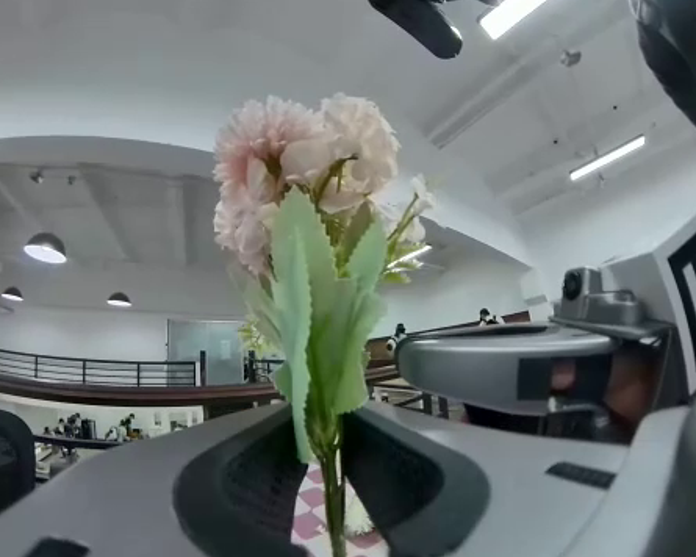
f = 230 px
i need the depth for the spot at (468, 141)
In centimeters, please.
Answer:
I'd estimate 275.9 cm.
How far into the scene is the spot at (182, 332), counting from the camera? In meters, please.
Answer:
4.475 m from the camera.
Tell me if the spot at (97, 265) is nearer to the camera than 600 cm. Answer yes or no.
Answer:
Yes.
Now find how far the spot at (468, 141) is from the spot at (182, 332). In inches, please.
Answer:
Approximately 248.4 in.
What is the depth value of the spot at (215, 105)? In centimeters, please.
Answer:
113.5 cm.
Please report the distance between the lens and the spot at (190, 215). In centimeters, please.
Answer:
The camera is 317.3 cm from the spot at (190, 215).
